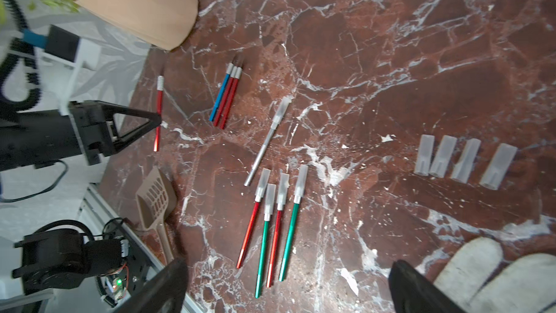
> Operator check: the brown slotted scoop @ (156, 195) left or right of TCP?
left
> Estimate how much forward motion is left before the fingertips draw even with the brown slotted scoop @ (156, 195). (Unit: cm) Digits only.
28.6
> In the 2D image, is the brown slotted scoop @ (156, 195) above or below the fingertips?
above
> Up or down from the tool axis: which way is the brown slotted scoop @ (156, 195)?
down
